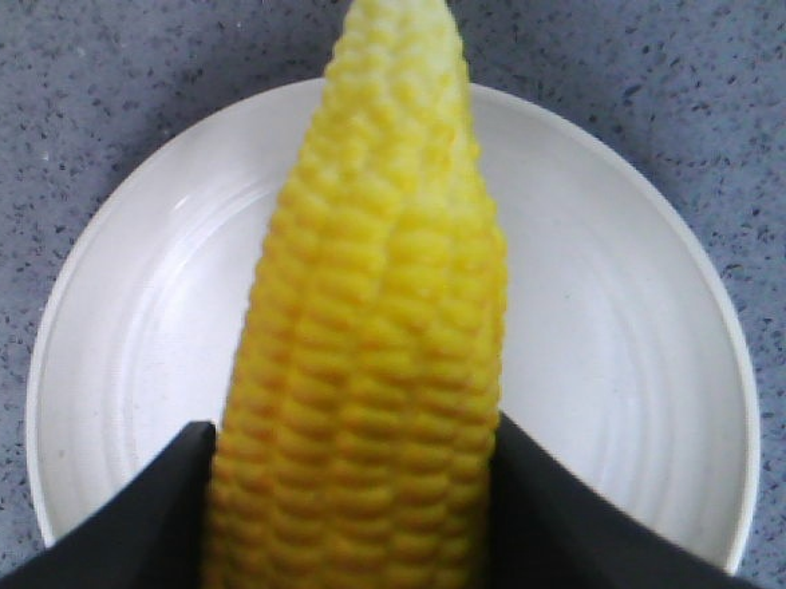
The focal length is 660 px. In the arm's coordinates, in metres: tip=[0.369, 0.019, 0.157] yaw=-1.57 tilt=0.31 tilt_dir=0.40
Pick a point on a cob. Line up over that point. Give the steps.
Cob: at (344, 536)
Going straight down, the gripper lands at: (344, 453)
Offset right in the picture ≈ 0.003 m
Offset up in the picture ≈ 0.000 m
Picture right, in the arm's axes = (cos(yaw), sin(yaw)) = (cos(-1.57), sin(-1.57)) = (0.001, -1.000)
Picture up, in the arm's axes = (-sin(yaw), cos(yaw)) = (1.000, 0.001)
Move = offset right × picture right + offset up × picture up = 0.003 × (0.001, -1.000) + 0.000 × (1.000, 0.001) = (0.000, -0.003) m
New position = tip + move = (0.369, 0.019) + (0.000, -0.003) = (0.369, 0.016) m
Length of the move = √(0.000² + (-0.003)²) = 0.003 m
Lined up to begin with (within 0.02 m)? 0.003 < 0.02, so yes
